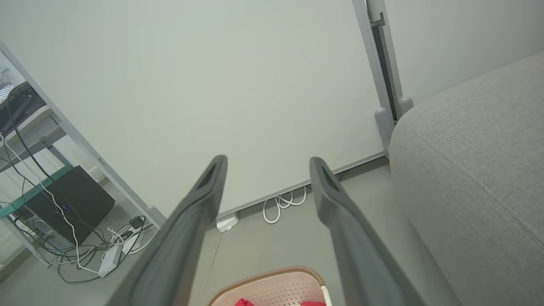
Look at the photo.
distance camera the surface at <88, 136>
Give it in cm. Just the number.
71.9
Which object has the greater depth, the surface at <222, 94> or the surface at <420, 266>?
surface at <222, 94>
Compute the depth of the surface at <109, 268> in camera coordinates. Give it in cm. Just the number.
105.6
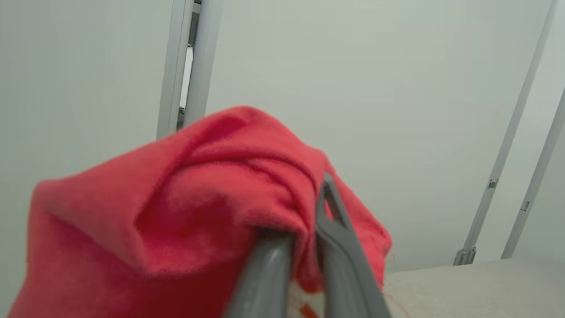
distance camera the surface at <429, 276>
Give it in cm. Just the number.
55.9
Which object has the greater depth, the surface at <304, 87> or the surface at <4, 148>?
surface at <304, 87>
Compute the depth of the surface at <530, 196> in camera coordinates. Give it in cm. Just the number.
88.3
